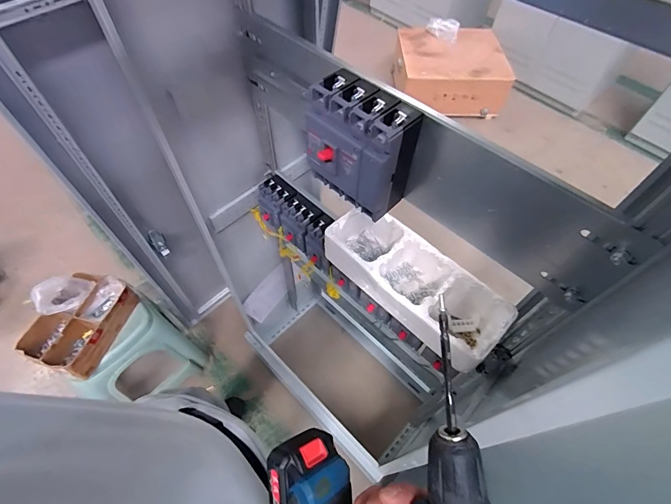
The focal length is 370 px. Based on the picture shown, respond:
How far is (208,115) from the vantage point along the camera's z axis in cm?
73.7

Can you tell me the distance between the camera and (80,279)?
1080mm

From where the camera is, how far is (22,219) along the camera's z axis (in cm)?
189.6

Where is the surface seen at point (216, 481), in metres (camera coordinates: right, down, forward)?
(-0.109, 0.211, 0.336)

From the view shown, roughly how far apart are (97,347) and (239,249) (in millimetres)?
494

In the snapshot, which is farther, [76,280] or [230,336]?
[230,336]

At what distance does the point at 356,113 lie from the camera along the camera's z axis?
45.9 centimetres

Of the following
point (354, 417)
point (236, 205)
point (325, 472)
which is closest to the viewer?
point (325, 472)

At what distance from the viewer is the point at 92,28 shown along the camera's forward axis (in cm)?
51.4

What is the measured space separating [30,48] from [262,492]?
2.075 ft

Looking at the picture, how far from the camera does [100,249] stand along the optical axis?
5.904ft

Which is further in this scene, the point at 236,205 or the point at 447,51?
the point at 447,51

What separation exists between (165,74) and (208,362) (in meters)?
1.141

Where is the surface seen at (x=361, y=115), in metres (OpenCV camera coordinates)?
(0.032, -0.172, 0.461)

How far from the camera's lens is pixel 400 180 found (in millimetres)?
550

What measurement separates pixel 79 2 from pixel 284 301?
43.65 inches

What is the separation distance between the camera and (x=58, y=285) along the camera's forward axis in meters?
1.052

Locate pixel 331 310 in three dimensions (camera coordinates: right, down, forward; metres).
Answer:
(-0.019, 0.257, 1.601)

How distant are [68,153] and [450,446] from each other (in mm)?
725

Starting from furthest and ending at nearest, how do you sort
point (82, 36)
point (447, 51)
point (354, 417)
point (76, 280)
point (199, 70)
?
point (447, 51)
point (354, 417)
point (76, 280)
point (199, 70)
point (82, 36)

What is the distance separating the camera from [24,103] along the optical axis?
524 mm

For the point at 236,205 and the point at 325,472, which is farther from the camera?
the point at 236,205

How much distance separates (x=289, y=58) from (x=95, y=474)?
578mm
